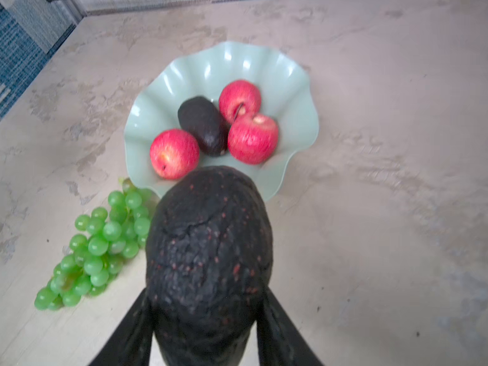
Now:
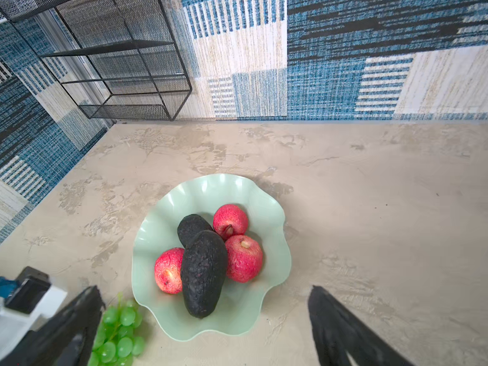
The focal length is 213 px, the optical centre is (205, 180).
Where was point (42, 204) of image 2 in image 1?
[10, 114]
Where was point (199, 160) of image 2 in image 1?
[193, 48]
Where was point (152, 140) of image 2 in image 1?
[133, 31]
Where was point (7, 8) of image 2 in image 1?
out of view
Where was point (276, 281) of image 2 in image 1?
[299, 147]
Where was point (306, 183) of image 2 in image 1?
[326, 62]
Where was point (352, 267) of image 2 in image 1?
[378, 144]
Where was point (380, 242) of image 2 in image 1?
[413, 116]
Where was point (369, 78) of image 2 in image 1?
out of view
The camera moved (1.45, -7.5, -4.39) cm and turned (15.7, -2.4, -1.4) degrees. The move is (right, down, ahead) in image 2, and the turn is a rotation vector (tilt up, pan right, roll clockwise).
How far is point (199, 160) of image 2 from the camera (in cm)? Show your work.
Same point in image 1: (193, 48)
Lens distortion: small, but non-square pixels can throw off triangulation
Estimated depth ≈ 50.7 cm
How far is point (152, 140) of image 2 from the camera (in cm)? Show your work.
Same point in image 1: (133, 31)
Lens distortion: small, but non-square pixels can throw off triangulation
Estimated depth ≈ 62.6 cm
